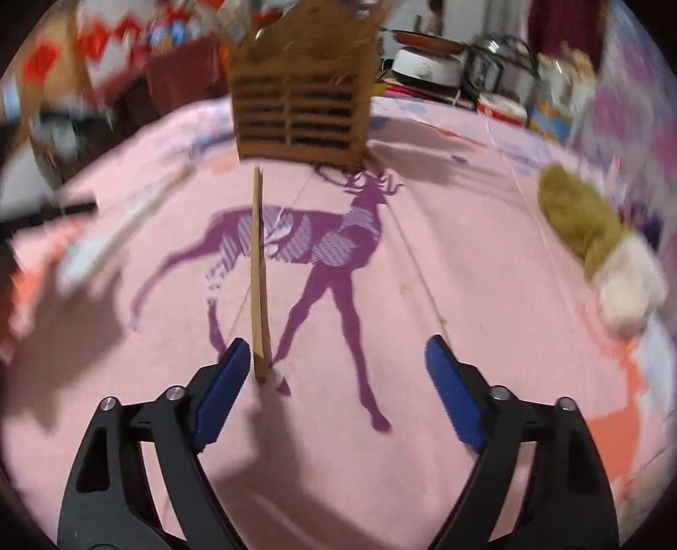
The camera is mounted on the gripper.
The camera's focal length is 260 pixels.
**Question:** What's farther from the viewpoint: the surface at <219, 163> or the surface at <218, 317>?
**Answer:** The surface at <219, 163>

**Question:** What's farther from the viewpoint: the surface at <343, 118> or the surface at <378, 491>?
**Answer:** The surface at <343, 118>

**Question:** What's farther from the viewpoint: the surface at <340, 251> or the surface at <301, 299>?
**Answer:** The surface at <340, 251>

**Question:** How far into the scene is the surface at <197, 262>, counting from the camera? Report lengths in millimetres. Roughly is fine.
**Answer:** ~170 millimeters

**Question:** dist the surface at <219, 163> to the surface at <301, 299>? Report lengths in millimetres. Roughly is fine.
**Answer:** ~226 millimeters

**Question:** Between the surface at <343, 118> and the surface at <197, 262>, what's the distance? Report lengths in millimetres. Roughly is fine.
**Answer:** ~179 millimeters

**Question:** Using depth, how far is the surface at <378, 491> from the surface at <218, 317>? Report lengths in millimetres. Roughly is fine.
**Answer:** ~128 millimeters

